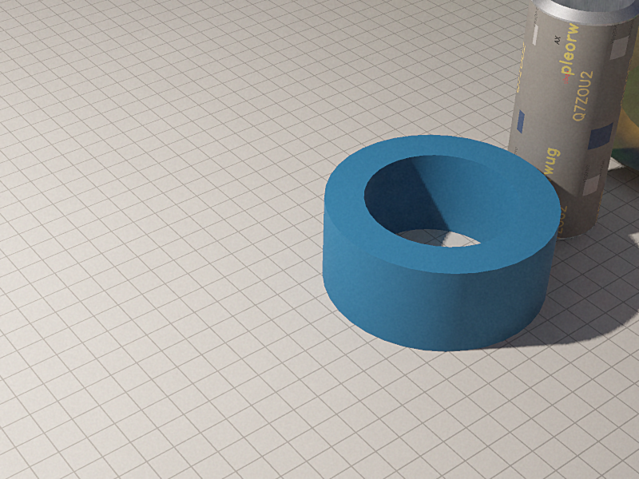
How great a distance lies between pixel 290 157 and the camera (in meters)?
0.66

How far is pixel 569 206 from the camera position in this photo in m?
0.58

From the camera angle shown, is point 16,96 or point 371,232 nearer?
point 371,232

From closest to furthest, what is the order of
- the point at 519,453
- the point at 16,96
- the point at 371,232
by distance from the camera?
the point at 519,453, the point at 371,232, the point at 16,96

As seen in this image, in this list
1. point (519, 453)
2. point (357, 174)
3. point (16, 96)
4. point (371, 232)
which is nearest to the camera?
point (519, 453)

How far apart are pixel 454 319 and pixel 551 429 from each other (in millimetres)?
66

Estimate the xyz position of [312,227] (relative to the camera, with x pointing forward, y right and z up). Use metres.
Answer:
(0.603, -0.004, 0.006)

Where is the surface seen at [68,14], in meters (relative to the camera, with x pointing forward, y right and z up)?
(0.794, -0.178, 0.159)

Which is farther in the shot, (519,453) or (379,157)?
(379,157)

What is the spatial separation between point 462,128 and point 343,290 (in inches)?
7.41

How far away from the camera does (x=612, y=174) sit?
64.8 cm

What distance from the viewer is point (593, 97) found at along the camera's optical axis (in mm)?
539

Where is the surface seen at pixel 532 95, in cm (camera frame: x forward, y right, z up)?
(55.1, 10.5, 7.1)

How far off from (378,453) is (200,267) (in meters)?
0.15

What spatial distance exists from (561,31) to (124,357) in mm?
254

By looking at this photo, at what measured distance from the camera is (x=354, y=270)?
0.52 m

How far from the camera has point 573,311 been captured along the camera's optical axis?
0.55 metres

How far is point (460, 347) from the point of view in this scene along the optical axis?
0.53 m

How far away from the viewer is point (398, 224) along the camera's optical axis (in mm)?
597

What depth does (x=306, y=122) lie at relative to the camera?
2.253ft

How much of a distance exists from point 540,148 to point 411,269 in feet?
0.36

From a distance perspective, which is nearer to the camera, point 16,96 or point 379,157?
point 379,157

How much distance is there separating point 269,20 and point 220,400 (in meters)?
0.37
